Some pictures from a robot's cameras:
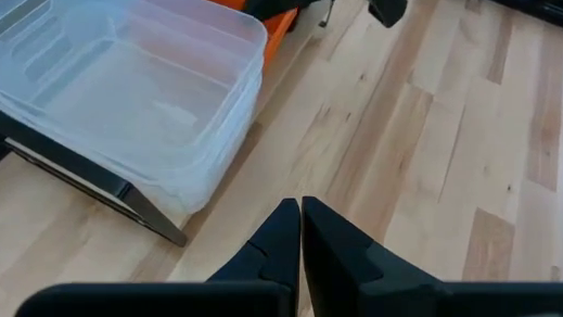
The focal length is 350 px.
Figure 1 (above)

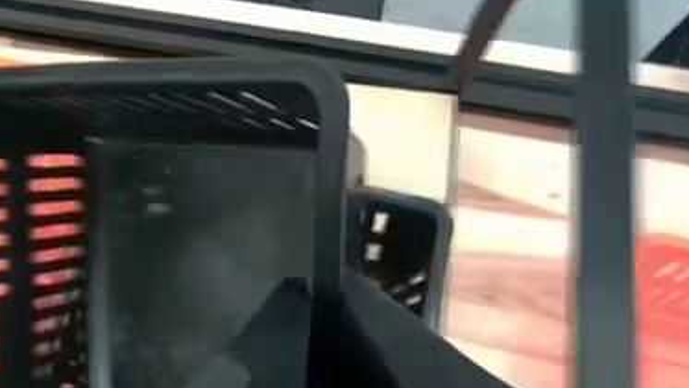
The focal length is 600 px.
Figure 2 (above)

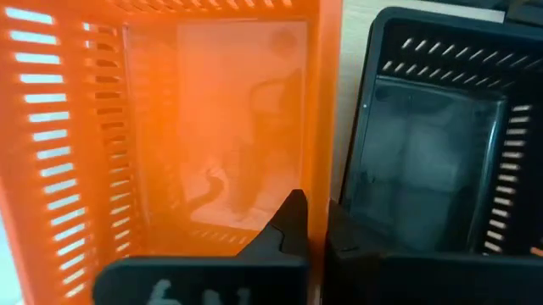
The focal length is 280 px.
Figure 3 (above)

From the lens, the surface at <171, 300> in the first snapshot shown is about 0.035m away.
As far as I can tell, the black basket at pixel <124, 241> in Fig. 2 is 0.153m from the camera.
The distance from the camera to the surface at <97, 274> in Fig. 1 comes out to 0.323m.
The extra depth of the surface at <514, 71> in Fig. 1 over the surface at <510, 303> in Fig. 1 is 0.529m.
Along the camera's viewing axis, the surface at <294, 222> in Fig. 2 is 0.147m out.
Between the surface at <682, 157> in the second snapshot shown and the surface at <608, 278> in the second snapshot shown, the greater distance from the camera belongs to the surface at <682, 157> in the second snapshot shown.
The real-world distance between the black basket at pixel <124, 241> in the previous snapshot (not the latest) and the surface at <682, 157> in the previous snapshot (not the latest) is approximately 0.275m.
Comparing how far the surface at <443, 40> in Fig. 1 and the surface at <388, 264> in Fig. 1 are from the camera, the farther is the surface at <443, 40> in Fig. 1.
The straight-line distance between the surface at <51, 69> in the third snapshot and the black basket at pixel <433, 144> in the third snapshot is 0.260m.
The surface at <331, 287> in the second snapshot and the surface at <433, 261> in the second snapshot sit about 0.157m from each other.
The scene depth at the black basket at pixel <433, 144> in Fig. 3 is 0.223m.
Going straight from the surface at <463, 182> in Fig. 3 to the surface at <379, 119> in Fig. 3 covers 0.087m.
